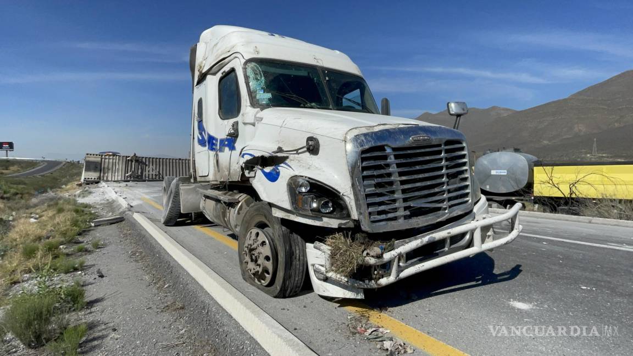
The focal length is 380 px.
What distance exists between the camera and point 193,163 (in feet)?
22.7

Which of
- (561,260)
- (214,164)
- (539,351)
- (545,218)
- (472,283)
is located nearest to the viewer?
(539,351)

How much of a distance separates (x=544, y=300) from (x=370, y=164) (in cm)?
211

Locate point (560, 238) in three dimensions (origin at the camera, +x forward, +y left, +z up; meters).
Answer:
(6.09, -3.96, -0.98)

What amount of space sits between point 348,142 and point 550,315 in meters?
2.23

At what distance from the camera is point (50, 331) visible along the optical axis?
318cm

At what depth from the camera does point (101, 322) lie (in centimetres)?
349

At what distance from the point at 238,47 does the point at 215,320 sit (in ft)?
11.0

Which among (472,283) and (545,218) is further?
(545,218)

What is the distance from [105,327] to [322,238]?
211 cm

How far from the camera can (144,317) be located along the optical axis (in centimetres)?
356

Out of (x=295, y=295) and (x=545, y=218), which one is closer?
(x=295, y=295)

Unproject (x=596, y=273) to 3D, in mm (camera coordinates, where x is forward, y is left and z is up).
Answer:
(4172, -3112, -1066)

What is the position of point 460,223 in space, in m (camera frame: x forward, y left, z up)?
(3.62, -1.39, -0.44)

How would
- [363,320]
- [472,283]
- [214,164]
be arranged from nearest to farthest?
[363,320]
[472,283]
[214,164]

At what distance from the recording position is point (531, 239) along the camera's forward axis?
19.6 feet

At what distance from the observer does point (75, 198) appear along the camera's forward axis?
1511 centimetres

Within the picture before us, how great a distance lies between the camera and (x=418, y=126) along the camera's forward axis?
137 inches

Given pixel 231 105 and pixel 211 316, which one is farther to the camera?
pixel 231 105

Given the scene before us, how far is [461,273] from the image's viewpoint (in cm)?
429

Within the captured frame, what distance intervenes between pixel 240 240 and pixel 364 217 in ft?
5.45

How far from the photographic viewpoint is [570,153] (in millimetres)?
45000

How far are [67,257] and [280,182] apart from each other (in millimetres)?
4630
